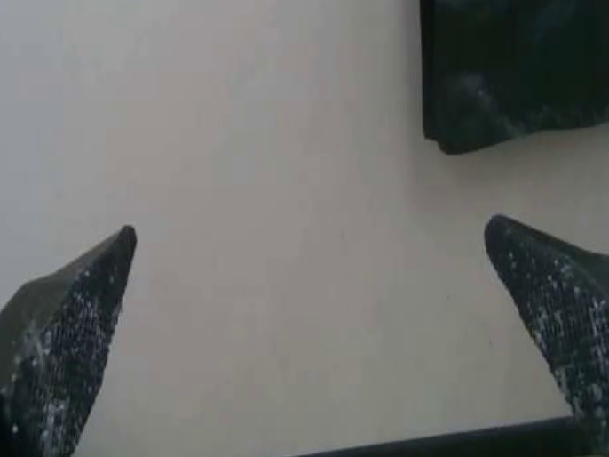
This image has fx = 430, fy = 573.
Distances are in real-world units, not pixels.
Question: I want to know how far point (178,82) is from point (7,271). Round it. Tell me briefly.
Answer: As the crow flies, point (178,82) to point (7,271) is 32 centimetres.

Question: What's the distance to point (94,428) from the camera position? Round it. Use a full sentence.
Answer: In this image, the depth of point (94,428) is roughly 66 centimetres.

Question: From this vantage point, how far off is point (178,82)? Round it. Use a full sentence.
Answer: Seen from the camera, point (178,82) lies at a depth of 50 centimetres.

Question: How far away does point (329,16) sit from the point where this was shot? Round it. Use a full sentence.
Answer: The distance from the camera to point (329,16) comes out to 48 centimetres.

